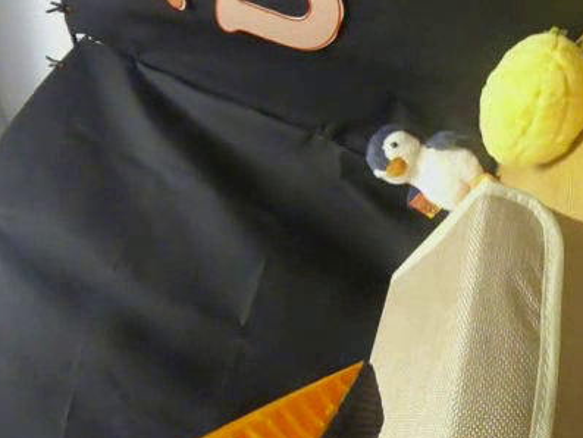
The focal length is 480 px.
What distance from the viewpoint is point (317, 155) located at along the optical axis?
1.208 m

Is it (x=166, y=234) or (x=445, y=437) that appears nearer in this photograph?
(x=445, y=437)

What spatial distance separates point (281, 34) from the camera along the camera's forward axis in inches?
37.57

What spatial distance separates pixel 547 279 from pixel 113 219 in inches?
43.62

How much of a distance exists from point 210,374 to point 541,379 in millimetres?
982

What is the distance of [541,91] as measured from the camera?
17.49 inches

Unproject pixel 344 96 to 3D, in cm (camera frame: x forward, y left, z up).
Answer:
(105.5, -10.9, 31.3)

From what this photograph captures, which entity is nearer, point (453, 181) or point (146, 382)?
point (453, 181)

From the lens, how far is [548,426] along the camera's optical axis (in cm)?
17.5

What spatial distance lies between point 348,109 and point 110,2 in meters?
0.723

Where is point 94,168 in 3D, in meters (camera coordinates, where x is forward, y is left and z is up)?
(1.192, 0.532, 0.128)

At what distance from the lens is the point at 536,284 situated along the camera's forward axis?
21.2 centimetres

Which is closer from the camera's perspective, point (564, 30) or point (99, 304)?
point (564, 30)

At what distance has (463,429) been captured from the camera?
179 mm

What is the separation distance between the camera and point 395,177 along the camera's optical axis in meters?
0.749

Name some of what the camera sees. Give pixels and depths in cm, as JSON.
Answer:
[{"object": "black cloth", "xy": [157, 271], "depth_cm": 113.1}]

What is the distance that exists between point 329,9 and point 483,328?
0.811 m

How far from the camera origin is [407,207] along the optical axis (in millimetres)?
1169
